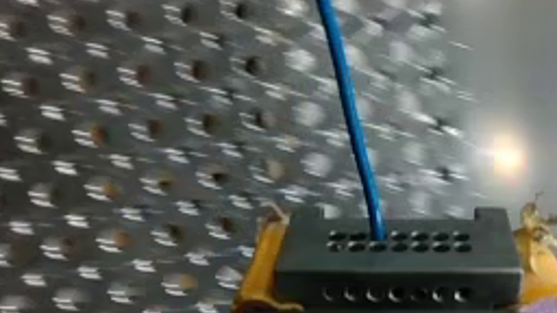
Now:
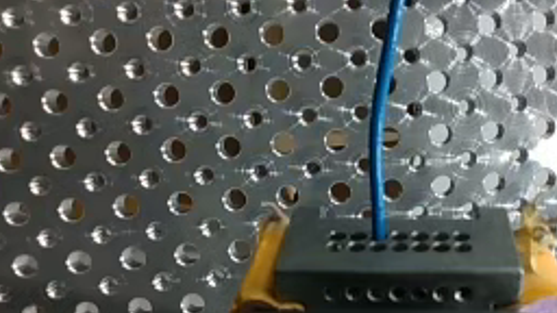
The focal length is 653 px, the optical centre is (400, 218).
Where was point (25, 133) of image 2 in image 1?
out of view
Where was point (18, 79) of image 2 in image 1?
out of view
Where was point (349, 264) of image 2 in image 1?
on the gripper
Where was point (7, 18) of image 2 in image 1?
out of view
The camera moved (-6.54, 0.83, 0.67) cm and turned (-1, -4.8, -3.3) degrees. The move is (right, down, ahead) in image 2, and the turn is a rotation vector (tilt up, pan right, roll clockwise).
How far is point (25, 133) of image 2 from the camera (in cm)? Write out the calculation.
Same point in image 1: out of view, so can't triangulate
Estimated depth ≈ 24.6 cm
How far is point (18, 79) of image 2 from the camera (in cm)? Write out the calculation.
Same point in image 1: out of view, so can't triangulate
Estimated depth ≈ 24.4 cm
